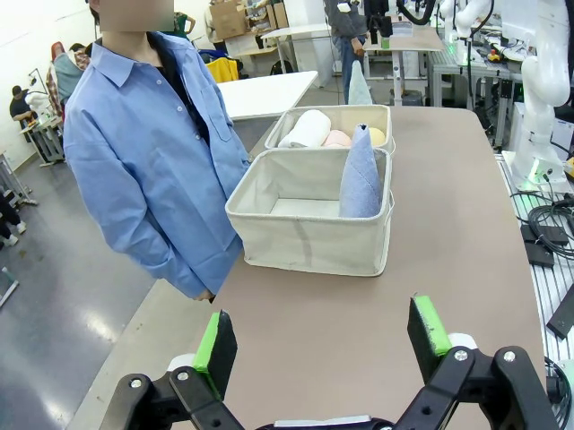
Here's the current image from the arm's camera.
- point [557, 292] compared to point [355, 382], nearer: point [355, 382]
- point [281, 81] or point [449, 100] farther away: point [449, 100]
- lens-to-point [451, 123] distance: 93.9 centimeters
